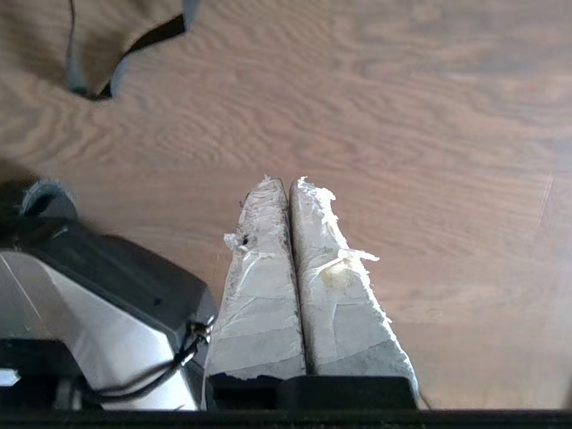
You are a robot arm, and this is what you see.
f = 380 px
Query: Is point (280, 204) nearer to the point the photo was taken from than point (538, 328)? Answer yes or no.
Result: yes
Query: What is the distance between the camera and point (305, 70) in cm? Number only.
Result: 50.6
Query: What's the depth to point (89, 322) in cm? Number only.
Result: 35.0
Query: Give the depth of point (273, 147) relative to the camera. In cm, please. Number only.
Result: 54.2
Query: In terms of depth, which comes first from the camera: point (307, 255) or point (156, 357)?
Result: point (307, 255)
